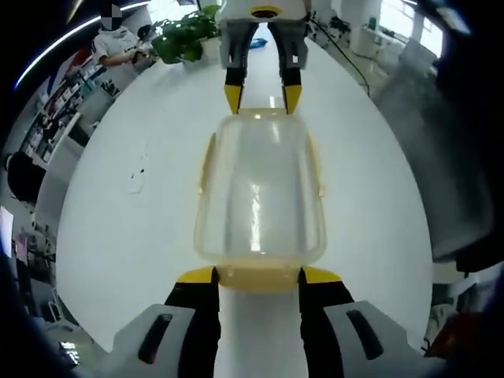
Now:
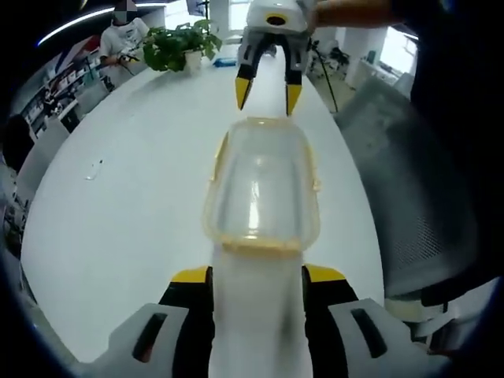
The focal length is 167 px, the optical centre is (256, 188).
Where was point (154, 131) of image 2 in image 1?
[201, 127]
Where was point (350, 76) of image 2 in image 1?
[355, 44]
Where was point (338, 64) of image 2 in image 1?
[339, 33]
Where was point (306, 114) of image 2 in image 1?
[349, 98]
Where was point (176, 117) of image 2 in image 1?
[220, 110]
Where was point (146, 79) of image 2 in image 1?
[157, 75]
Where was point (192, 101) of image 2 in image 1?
hidden
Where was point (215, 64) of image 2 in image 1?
hidden
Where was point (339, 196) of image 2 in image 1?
[395, 178]
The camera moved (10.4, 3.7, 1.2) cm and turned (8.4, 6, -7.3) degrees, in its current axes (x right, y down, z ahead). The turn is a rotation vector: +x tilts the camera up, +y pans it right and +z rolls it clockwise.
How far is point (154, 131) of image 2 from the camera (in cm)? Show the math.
Match in image 1: (201, 127)
Lens distortion: too large to triangulate
Estimated depth ≈ 33.4 cm
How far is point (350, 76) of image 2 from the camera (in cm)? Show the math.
Match in image 1: (355, 44)
Lens distortion: too large to triangulate
Estimated depth ≈ 251.5 cm
